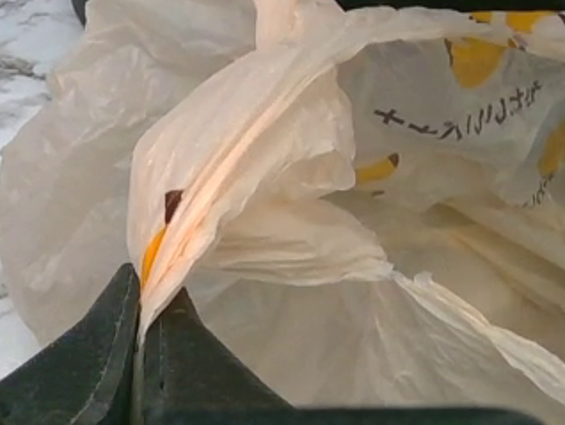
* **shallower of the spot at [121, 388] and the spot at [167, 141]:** The spot at [121, 388]
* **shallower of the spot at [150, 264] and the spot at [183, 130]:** The spot at [150, 264]
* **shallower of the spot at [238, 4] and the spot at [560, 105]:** The spot at [238, 4]
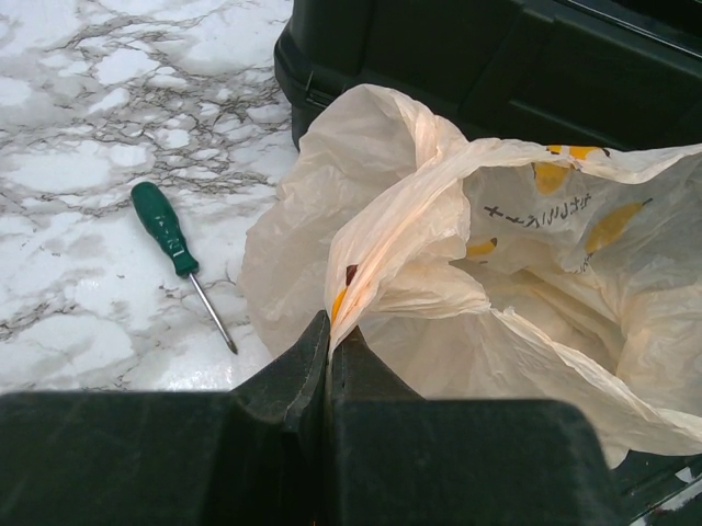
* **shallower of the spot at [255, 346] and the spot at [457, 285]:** The spot at [457, 285]
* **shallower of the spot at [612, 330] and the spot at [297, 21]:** The spot at [297, 21]
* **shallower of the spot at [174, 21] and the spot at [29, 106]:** The spot at [29, 106]
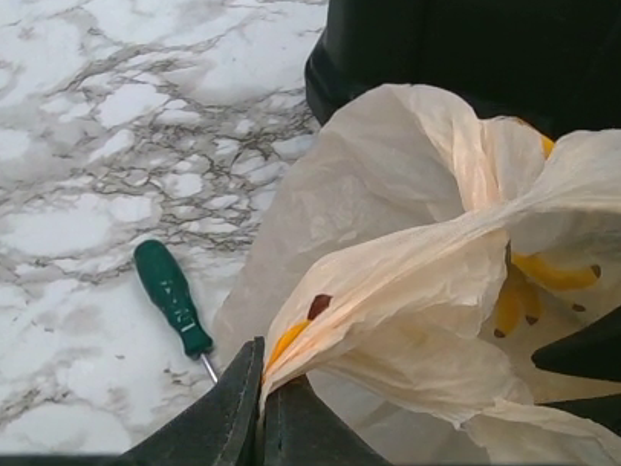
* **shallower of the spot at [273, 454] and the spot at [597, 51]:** The spot at [273, 454]
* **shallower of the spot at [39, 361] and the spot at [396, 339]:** The spot at [396, 339]
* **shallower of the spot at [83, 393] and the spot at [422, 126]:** The spot at [422, 126]
